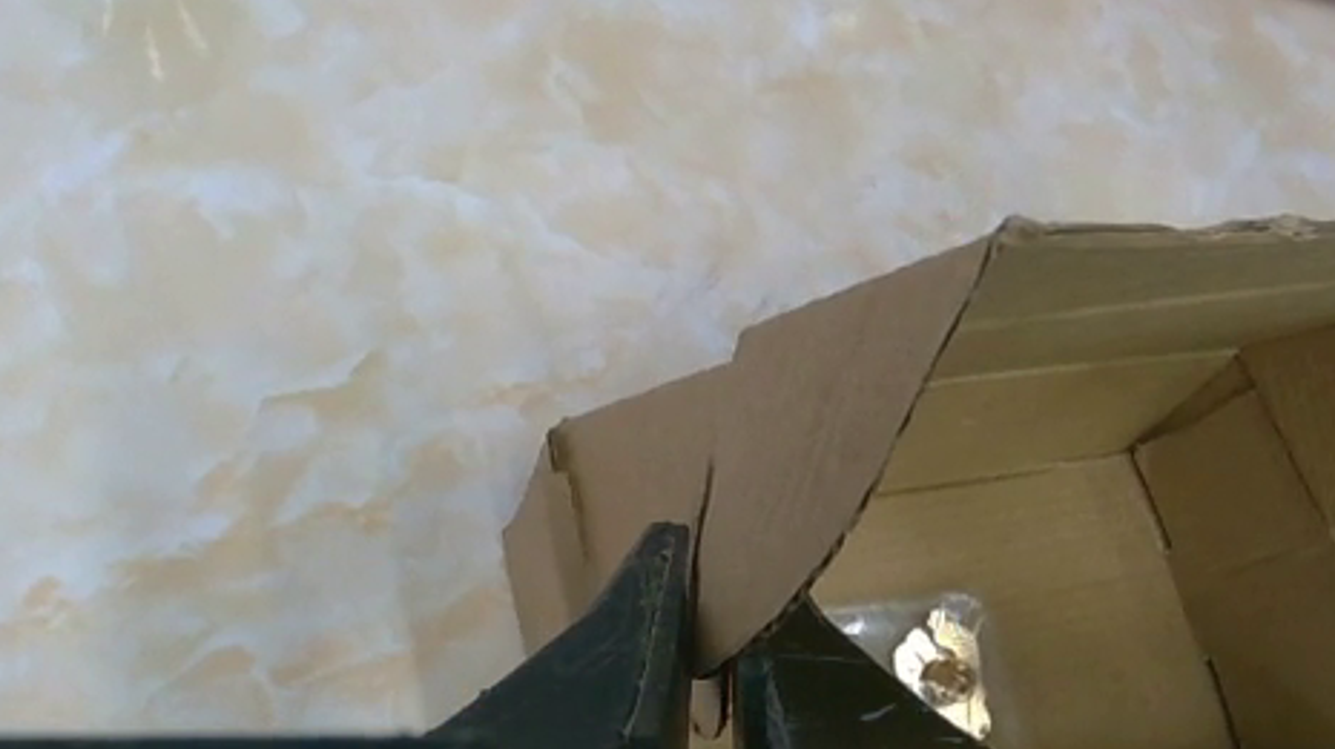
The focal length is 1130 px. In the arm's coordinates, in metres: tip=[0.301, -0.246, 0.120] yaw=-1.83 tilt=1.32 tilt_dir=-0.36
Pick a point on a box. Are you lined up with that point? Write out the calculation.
Box: at (1123, 434)
Spot straight below the gripper: (543, 691)
Offset right in the picture ≈ 0.144 m
Offset up in the picture ≈ 0.071 m
Picture right, in the arm's axes = (cos(yaw), sin(yaw)) = (cos(-1.83), sin(-1.83)) = (-0.256, -0.967)
Picture up, in the arm's axes = (-sin(yaw), cos(yaw)) = (0.967, -0.256)
Move = offset right × picture right + offset up × picture up = 0.144 × (-0.256, -0.967) + 0.071 × (0.967, -0.256) = (0.032, -0.157) m
Goal = tip + move = (0.301, -0.246) + (0.032, -0.157) = (0.333, -0.403) m
Length of the move = √(0.032² + (-0.157)²) = 0.160 m
Lined up (within 0.02 m)? 0.160 ≥ 0.02, so no
